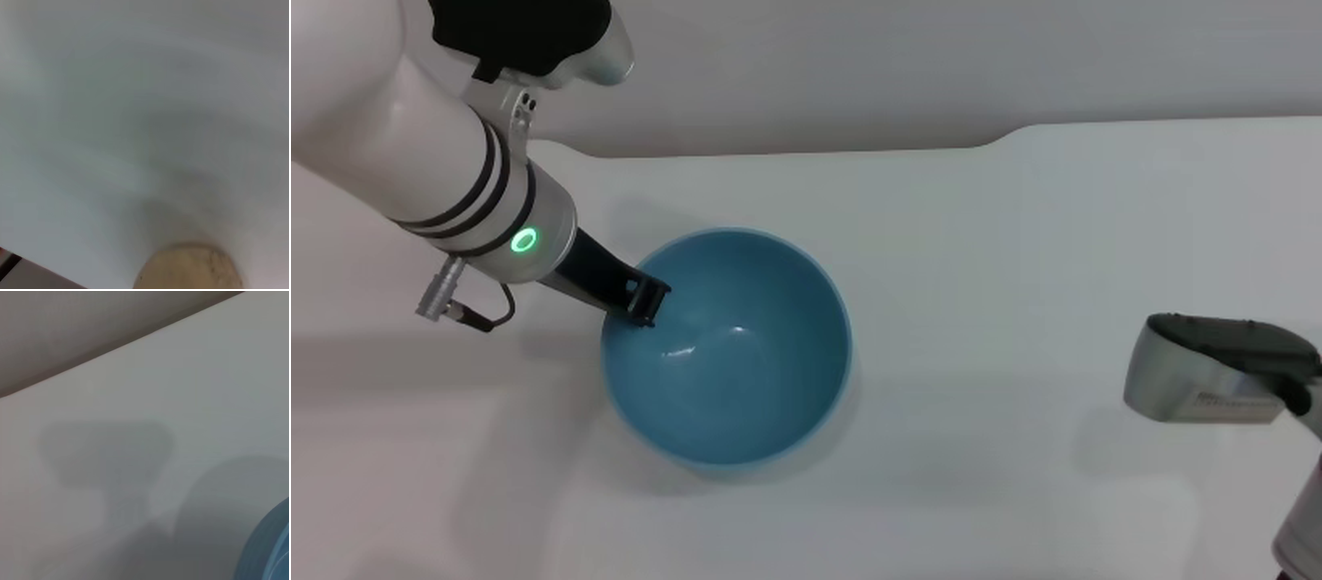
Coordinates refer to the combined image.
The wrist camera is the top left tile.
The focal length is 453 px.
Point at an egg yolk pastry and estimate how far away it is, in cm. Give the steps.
Location: (189, 287)
Edge pixels: (134, 282), (242, 282)
Size in pixels = 242 − 134 = 108 px
Physical size ≈ 5.1 cm
Depth = focal length × physical size / size in pixels = 453 × 5.1 / 108 = 21.4 cm
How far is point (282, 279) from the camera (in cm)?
22.4
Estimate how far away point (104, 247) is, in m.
0.264
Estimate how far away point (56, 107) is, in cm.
24.2
